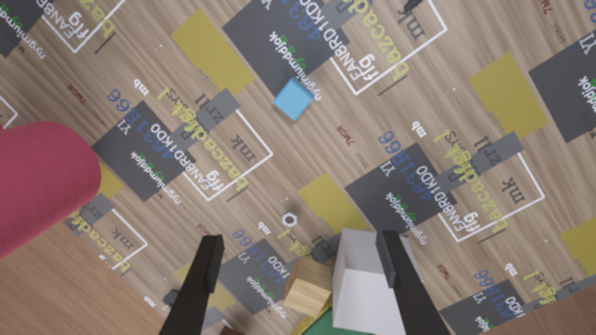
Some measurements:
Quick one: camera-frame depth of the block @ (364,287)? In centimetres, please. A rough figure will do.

25

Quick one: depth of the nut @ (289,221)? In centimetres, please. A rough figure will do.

30

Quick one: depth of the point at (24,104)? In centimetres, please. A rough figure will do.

29

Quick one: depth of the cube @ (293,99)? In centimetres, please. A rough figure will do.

24

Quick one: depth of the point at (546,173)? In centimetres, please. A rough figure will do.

27

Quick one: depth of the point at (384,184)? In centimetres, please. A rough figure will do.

28

